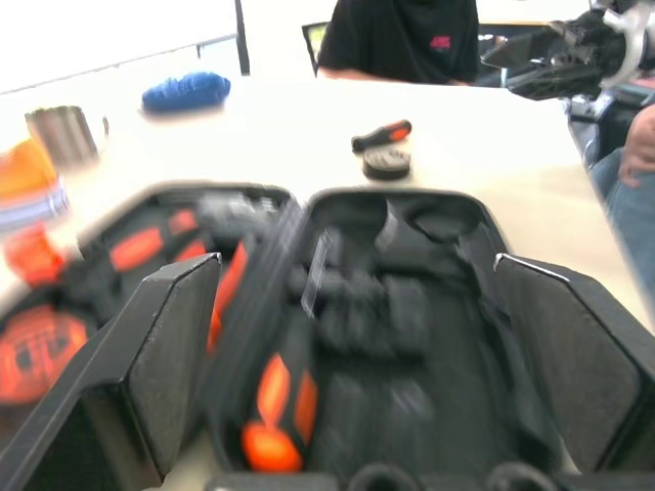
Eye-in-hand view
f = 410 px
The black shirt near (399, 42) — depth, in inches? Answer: Maybe 38.9 inches.
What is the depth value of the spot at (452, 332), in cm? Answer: Close to 22.2 centimeters.
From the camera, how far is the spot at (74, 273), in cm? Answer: 26.2 centimeters.
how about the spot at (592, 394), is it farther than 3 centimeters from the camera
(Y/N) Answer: Y
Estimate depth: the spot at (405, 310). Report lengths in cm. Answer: It's roughly 22.7 centimeters from the lens.
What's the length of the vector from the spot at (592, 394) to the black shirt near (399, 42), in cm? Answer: Around 107.1 centimeters, point to point.
